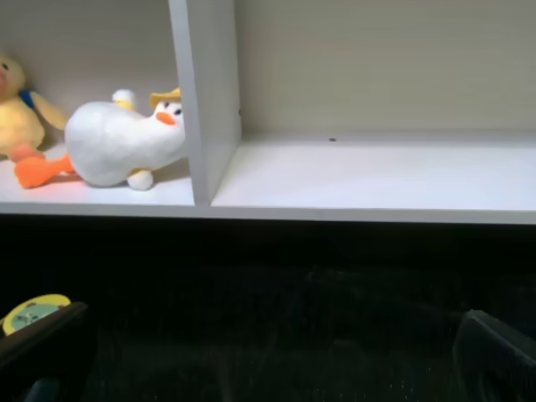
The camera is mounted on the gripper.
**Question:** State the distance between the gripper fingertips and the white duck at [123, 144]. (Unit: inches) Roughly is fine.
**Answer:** 11 inches

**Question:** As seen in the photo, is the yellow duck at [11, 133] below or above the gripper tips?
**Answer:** above

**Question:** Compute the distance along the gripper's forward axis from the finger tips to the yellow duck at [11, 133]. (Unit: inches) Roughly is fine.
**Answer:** 12 inches

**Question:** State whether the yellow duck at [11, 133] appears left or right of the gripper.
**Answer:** left

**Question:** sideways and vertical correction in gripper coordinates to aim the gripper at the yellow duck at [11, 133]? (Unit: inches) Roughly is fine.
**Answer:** left 11 inches, down 2 inches

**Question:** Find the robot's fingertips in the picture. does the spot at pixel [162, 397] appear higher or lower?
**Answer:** lower

